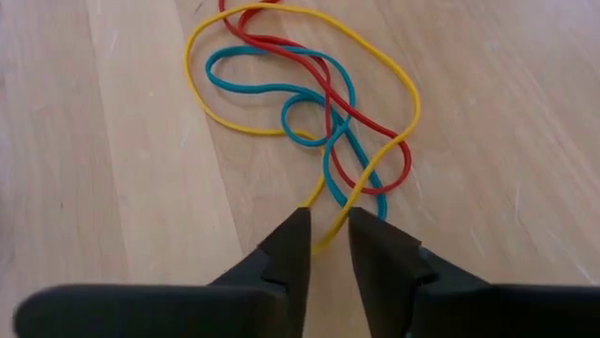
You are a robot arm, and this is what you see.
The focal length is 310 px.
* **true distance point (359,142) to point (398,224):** 1.5 inches
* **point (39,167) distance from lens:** 5.6 inches
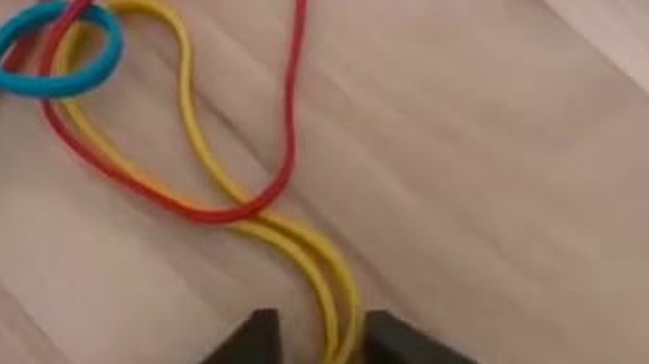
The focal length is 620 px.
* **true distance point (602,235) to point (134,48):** 3.7 inches
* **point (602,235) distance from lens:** 4.7 inches
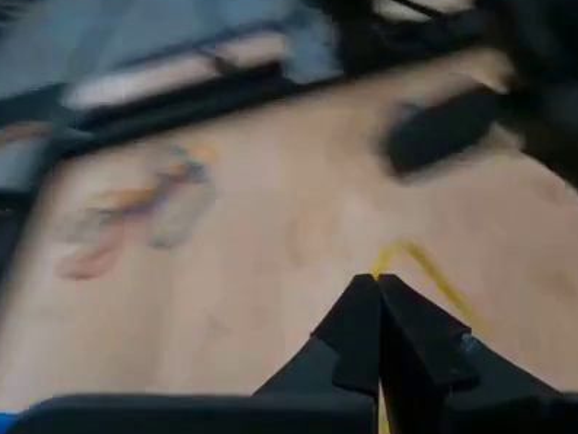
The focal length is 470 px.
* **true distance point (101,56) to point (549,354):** 125.5 inches
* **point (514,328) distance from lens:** 10.9 inches
